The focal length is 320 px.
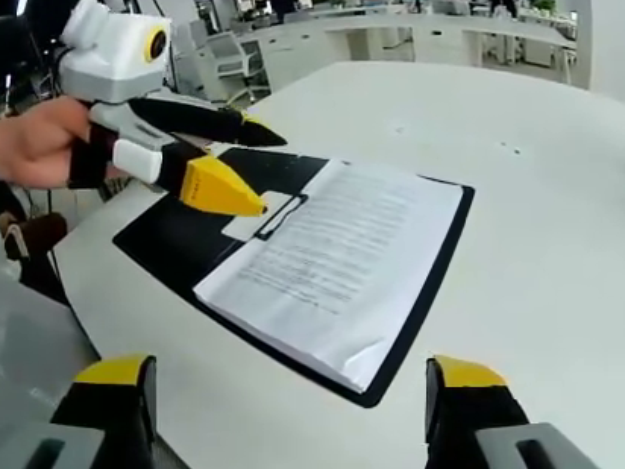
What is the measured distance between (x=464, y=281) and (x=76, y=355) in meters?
0.450

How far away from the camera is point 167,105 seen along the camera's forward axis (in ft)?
0.739

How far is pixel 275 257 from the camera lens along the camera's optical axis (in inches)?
14.21

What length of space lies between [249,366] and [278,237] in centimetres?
16.6

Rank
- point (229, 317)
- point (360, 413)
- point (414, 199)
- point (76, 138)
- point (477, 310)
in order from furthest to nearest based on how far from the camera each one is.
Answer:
1. point (414, 199)
2. point (229, 317)
3. point (477, 310)
4. point (360, 413)
5. point (76, 138)

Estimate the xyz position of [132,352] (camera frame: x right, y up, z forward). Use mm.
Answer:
(-195, -133, 297)

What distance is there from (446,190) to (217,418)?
377 millimetres

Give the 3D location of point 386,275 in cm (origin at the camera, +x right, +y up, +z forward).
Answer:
(7.3, -4.1, 31.2)

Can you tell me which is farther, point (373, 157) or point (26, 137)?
point (373, 157)

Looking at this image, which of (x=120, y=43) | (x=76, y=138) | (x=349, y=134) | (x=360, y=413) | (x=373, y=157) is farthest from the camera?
(x=349, y=134)

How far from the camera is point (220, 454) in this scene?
209 mm

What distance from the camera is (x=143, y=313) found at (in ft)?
1.116

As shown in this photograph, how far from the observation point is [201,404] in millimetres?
246

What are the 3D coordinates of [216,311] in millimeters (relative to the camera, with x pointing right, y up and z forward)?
(-101, -83, 324)

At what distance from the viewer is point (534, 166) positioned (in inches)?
16.38

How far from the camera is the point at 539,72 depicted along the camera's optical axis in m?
3.029

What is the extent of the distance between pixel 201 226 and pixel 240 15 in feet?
18.456

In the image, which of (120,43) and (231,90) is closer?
(120,43)

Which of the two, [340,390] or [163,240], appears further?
[163,240]

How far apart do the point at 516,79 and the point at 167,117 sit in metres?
0.973

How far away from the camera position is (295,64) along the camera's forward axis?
2.599 meters

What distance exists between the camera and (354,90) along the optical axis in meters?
0.812

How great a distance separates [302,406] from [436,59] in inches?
96.39
